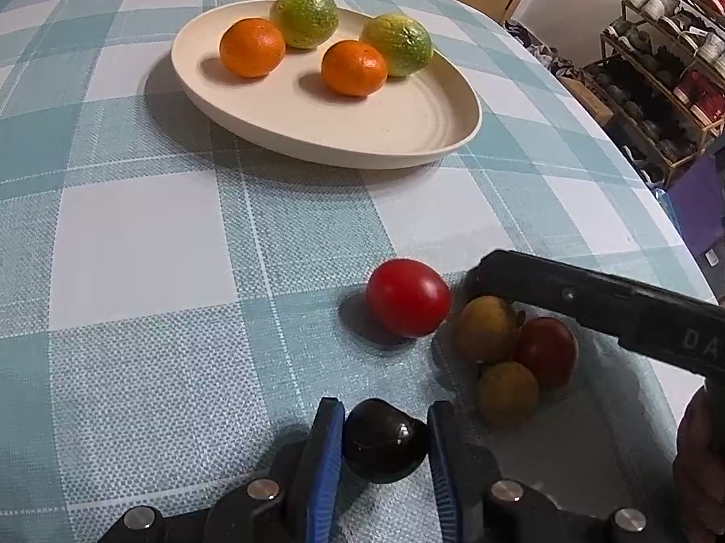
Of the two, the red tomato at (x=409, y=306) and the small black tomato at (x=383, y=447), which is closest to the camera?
The small black tomato.
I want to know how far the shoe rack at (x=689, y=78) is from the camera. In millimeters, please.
~1207 millimeters.
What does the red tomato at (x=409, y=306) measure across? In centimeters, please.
~4 centimeters.
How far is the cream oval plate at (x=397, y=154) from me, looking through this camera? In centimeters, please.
~20 centimeters.
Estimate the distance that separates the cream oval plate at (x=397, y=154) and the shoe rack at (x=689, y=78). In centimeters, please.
~188 centimeters.
